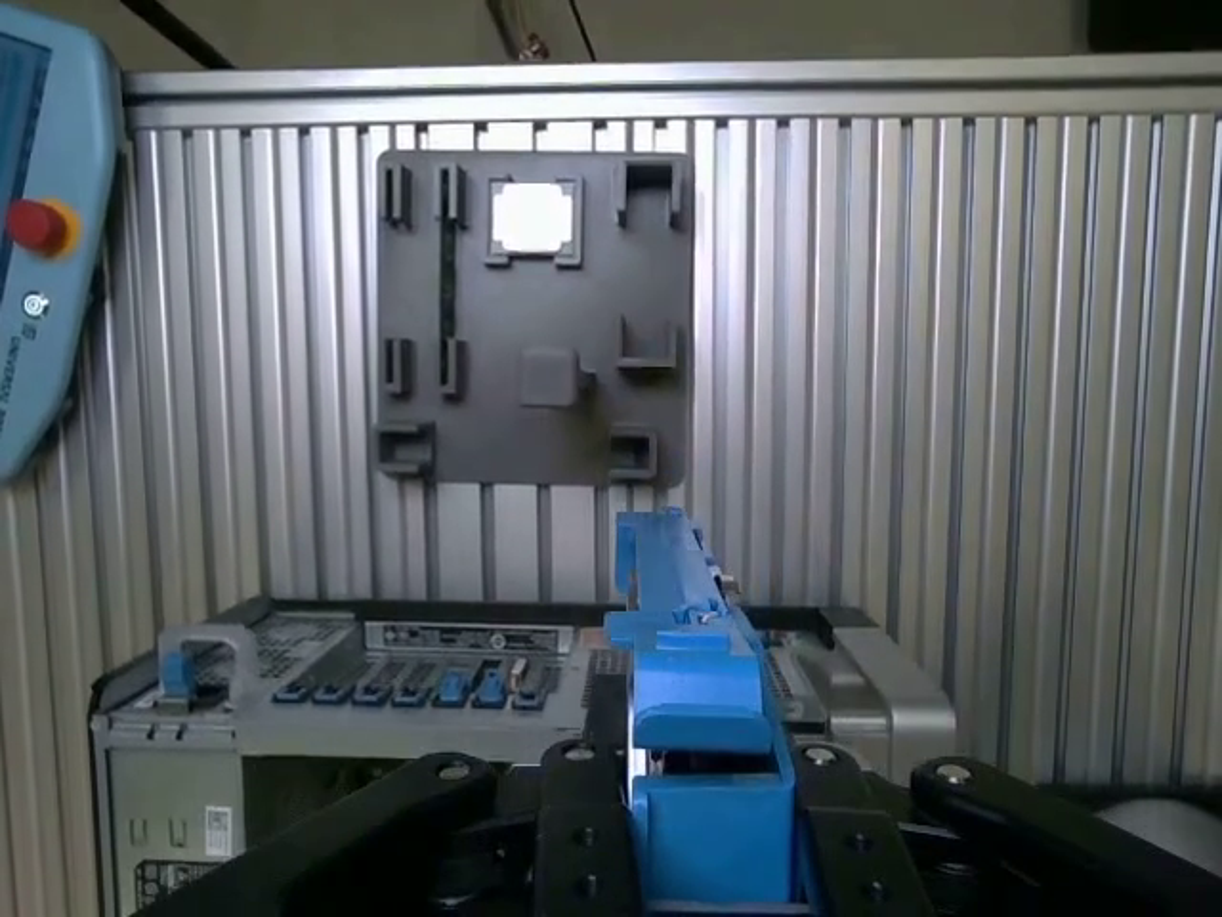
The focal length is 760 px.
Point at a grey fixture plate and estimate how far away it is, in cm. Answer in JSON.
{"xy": [535, 400], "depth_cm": 36.4}
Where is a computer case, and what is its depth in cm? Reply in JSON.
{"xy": [384, 660], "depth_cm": 46.4}
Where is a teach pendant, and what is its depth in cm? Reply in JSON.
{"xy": [50, 230], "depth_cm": 45.4}
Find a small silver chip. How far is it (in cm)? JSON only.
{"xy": [535, 216], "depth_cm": 48.1}
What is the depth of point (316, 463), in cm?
51.1
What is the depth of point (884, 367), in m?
0.501
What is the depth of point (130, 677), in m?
0.377
